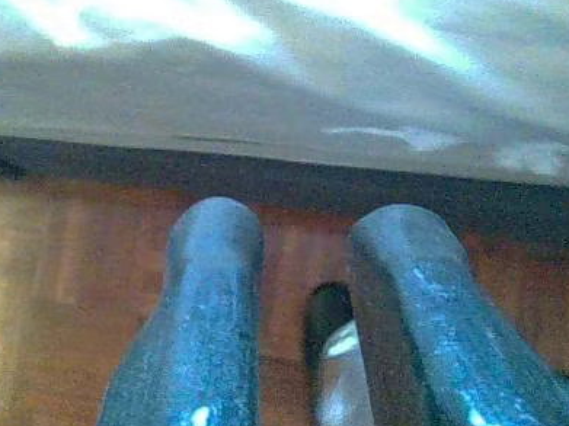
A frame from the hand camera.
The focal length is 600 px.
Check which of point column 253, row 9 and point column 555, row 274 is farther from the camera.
Point column 555, row 274.
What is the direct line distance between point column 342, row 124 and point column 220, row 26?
9.1 cm.
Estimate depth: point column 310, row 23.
26.3 cm.
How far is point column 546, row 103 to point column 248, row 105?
14.9 cm.
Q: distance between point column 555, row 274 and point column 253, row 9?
54.0 cm.
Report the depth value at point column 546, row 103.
27.6 cm.
